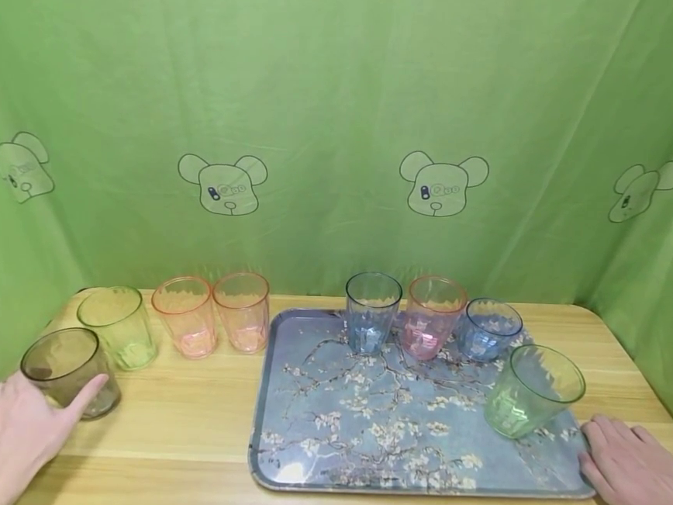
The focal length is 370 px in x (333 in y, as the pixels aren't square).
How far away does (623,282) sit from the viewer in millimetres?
691

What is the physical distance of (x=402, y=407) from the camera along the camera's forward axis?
55.4 cm

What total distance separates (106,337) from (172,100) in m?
0.367

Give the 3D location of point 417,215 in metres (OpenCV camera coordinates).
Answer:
(0.126, -0.065, 0.586)

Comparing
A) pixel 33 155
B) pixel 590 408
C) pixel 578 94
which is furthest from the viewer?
pixel 590 408

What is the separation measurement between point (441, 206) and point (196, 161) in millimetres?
364

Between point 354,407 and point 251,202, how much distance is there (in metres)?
0.367

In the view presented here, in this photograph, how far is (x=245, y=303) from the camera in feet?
1.967

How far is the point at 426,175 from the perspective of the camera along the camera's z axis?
1.755 ft

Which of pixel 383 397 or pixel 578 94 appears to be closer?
pixel 578 94

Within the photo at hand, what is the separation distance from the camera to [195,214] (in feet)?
1.888

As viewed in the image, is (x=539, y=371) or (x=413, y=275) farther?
(x=413, y=275)

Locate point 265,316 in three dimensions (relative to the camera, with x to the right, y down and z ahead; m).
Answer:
(-0.111, 0.112, 0.590)

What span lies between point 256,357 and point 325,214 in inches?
10.93

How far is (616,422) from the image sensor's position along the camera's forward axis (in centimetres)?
51.1

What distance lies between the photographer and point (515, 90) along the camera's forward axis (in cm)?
44.6

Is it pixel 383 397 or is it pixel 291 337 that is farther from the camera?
pixel 291 337

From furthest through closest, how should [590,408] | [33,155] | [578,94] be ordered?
[590,408]
[33,155]
[578,94]

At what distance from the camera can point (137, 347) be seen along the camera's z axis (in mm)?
557

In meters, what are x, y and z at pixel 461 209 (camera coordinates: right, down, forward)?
(0.190, -0.072, 0.573)

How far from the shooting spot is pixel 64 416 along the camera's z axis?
43.1 cm

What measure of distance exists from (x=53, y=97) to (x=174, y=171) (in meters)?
0.167

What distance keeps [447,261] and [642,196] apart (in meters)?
0.318
